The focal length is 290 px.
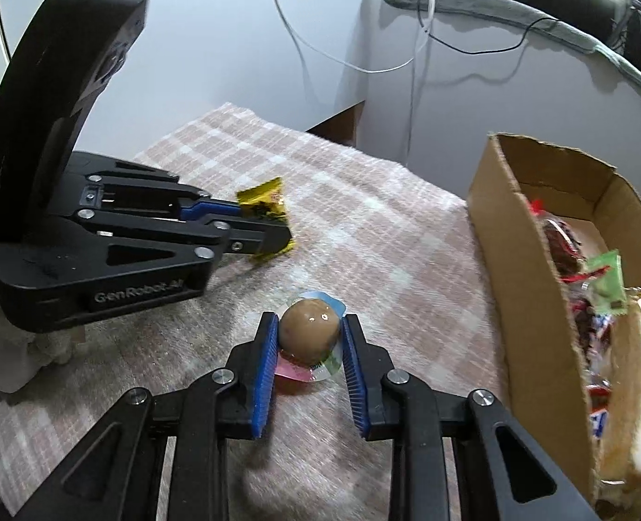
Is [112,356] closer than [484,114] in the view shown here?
Yes

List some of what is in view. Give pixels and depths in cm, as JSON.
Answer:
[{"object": "low cardboard box", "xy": [533, 280], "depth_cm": 10.5}, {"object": "brown domed jelly cup", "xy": [309, 331], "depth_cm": 11.2}]

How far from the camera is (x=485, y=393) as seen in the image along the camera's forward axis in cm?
6.8

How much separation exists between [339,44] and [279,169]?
406 mm

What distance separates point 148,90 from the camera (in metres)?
0.24

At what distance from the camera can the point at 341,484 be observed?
9.8 centimetres

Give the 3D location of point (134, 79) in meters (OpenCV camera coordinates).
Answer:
(-0.206, -0.201, 0.222)

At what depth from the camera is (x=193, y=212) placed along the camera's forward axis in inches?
5.37

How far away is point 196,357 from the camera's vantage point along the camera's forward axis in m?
0.14

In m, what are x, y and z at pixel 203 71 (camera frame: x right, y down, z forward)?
(-0.147, -0.241, 0.286)

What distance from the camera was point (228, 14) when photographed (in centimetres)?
25.5

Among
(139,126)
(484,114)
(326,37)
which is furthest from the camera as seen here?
(484,114)

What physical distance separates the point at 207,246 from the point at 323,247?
0.08m

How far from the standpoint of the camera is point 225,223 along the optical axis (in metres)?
0.13

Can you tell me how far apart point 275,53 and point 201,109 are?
0.494ft

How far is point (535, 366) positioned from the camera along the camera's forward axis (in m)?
0.10

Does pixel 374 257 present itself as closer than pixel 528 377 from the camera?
No

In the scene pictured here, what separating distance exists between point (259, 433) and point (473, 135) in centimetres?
61.9
